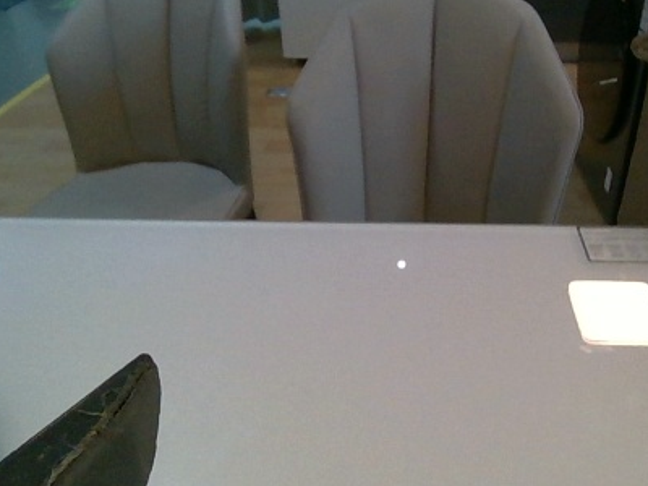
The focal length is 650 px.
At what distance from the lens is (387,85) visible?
3.365ft

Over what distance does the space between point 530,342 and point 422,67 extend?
1.814 feet

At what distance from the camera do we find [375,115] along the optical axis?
104.3 cm

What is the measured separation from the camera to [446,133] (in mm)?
1047

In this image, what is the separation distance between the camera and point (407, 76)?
1.02 meters

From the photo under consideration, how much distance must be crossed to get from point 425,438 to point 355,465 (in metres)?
0.06

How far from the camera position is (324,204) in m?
1.06

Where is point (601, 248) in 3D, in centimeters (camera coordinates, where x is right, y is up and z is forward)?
(33.1, -0.7, 74.5)

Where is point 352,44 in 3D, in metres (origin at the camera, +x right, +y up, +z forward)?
(0.045, 0.313, 1.012)

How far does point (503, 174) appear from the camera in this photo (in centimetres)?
103.6

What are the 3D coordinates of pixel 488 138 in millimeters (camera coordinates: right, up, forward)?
(266, 169, 1026)

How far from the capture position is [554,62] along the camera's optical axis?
97.4 centimetres

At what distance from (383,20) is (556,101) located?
296 millimetres

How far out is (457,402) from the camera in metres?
0.56

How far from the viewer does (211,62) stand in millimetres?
1316
